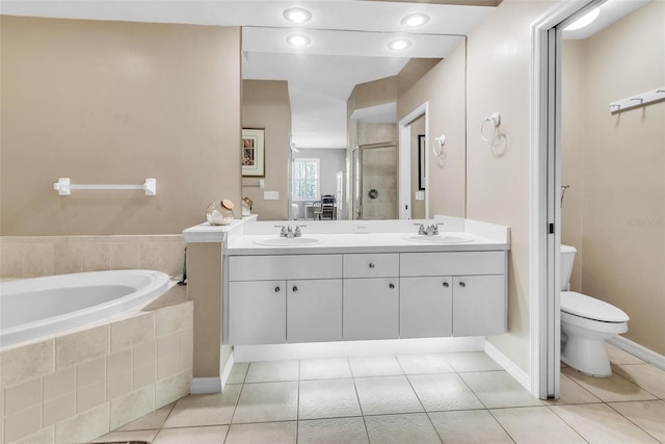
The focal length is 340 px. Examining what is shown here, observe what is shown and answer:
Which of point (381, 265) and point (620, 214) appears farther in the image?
point (620, 214)

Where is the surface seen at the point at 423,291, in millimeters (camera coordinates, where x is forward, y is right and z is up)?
(2010, 539, -413)

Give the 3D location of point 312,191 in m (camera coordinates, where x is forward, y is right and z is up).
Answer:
(2.46, -0.15, 0.22)

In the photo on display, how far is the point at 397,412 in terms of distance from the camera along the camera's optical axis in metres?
1.70

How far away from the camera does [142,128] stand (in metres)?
2.29

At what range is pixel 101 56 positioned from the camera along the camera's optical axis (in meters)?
2.25

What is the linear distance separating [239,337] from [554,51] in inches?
89.0

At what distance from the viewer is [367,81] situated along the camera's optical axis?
2475 mm

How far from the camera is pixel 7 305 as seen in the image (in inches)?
76.3

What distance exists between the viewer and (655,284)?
2.21 metres

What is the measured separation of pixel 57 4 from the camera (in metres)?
2.06

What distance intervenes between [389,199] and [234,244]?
115 centimetres

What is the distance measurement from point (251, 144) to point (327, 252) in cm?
100

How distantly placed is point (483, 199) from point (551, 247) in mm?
607

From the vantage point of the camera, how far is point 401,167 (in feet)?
8.18

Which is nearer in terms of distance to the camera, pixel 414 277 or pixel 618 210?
pixel 414 277

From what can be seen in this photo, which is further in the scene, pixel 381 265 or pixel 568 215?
pixel 568 215

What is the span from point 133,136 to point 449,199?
7.46 ft

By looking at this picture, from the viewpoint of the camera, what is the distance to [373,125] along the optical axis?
97.7 inches

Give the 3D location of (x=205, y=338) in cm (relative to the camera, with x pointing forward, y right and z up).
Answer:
(185, -69, -64)

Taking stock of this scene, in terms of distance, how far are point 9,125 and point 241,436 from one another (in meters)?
2.43
